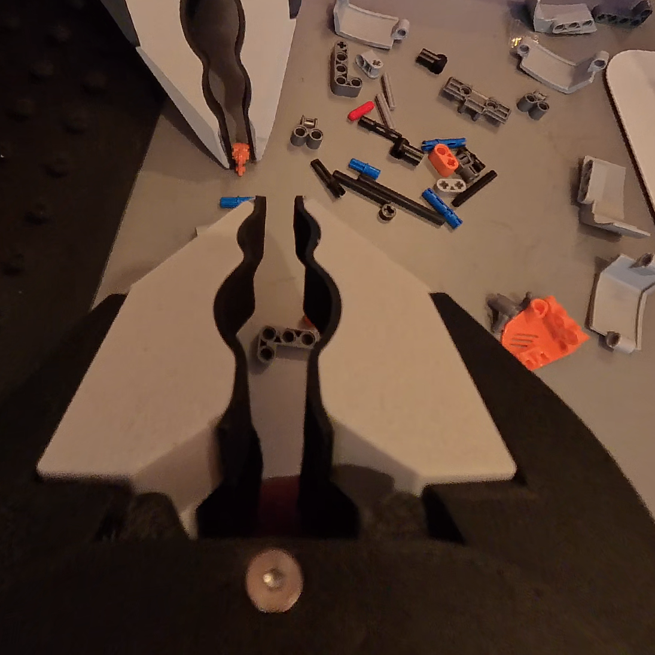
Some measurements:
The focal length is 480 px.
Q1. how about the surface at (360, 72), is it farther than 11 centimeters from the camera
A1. Yes

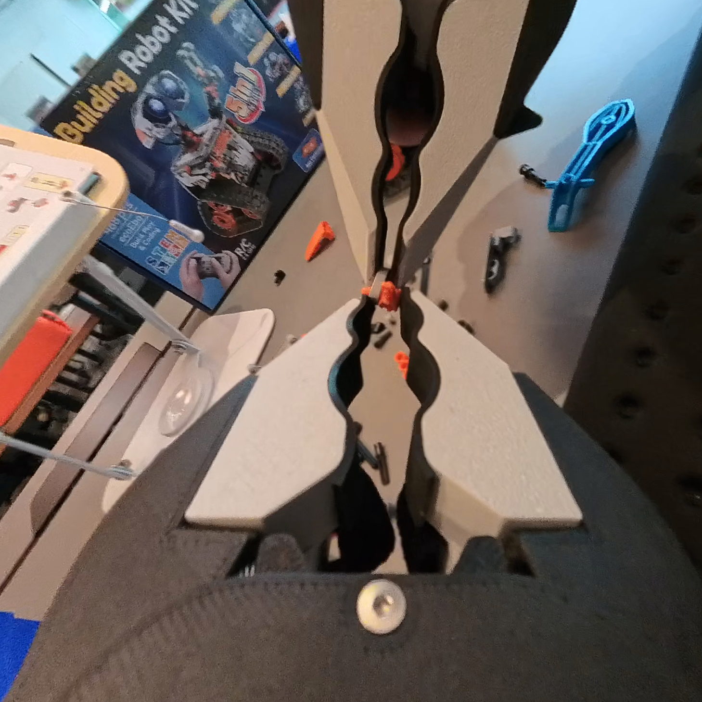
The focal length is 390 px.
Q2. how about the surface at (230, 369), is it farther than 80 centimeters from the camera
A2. No

